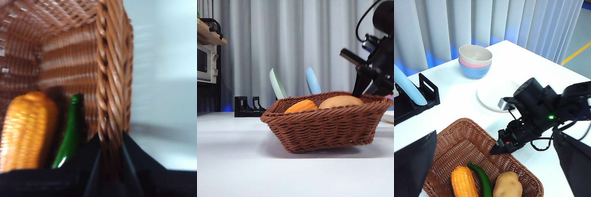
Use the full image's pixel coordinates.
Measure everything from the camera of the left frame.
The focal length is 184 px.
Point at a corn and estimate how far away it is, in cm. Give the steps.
Position in the image: (26, 131)
Opposite edges: (2, 129), (52, 138)
Span in the image = √((52 - 2)² + (138 - 129)²) = 51 px
Physical span ≈ 5.4 cm
Distance from the camera = focal length · physical span / span in the image = 184 · 5.4 / 51 = 19.5 cm
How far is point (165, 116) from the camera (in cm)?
19.1
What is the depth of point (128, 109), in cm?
14.2
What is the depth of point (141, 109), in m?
0.205
